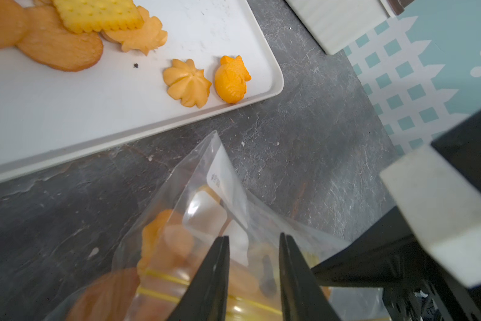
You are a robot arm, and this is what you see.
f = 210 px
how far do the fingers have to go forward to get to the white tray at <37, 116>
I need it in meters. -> Roughly 0.043 metres.
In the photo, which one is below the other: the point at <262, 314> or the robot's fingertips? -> The point at <262, 314>.
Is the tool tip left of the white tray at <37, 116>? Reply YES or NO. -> NO.
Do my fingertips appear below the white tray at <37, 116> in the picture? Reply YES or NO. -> YES.
